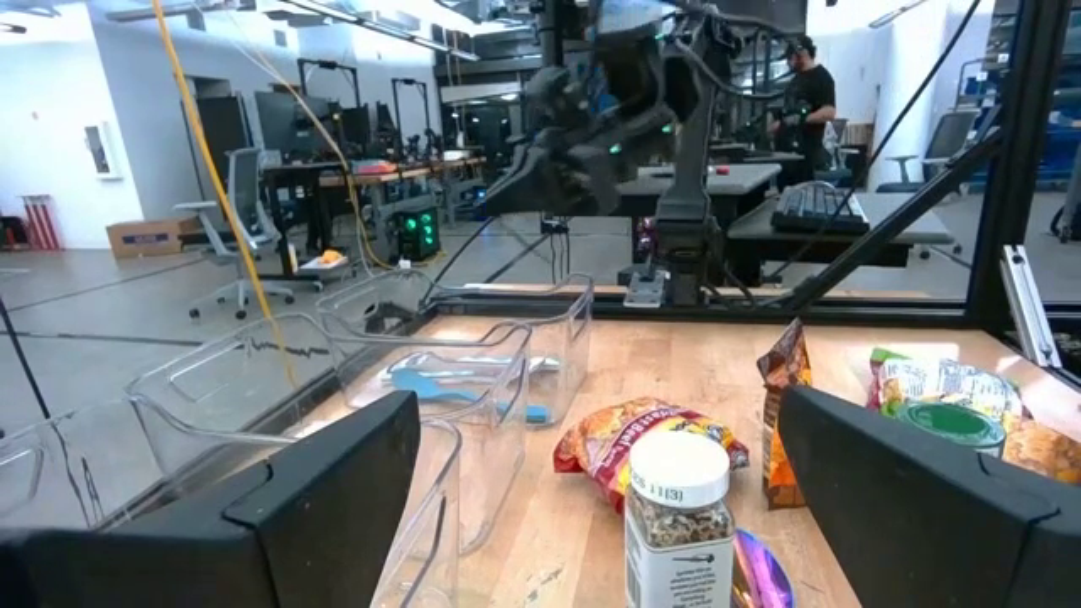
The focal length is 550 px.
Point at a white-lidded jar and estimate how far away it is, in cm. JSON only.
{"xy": [678, 522], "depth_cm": 24.0}
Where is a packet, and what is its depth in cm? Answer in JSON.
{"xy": [598, 439], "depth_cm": 41.0}
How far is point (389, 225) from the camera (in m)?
4.489
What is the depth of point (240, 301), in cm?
368.3
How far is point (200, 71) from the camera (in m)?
4.862
